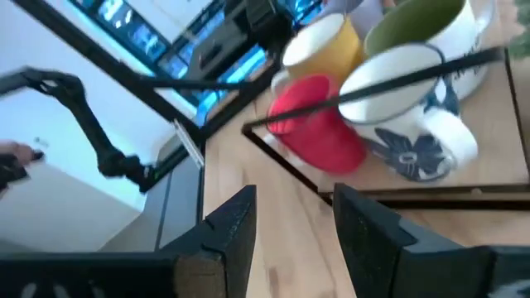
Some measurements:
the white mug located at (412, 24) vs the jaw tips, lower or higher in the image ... higher
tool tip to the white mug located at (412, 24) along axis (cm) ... 23.4
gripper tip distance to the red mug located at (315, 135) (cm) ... 15.2
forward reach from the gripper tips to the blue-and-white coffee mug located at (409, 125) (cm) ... 8.4
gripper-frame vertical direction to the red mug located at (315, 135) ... down
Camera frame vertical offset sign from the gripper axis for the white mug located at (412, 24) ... up
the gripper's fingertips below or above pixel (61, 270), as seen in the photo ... above
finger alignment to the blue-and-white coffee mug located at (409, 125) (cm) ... right by 8.6, up by 0.6
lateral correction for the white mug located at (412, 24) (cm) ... right by 15.0
